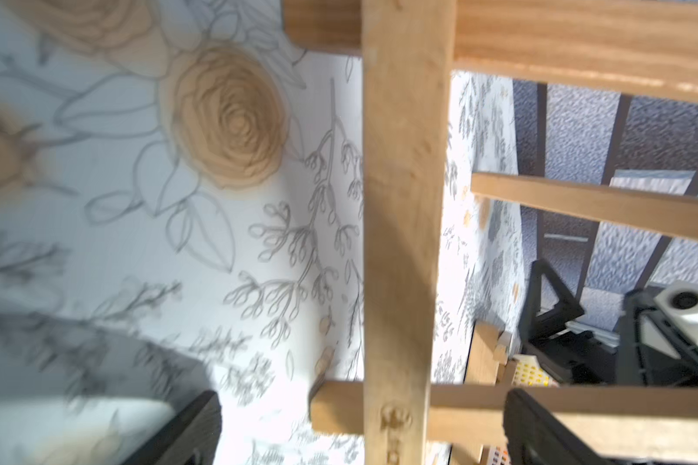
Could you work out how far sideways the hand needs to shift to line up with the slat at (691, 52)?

From here, 3 in right.

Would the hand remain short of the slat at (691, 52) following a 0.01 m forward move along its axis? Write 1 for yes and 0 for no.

1

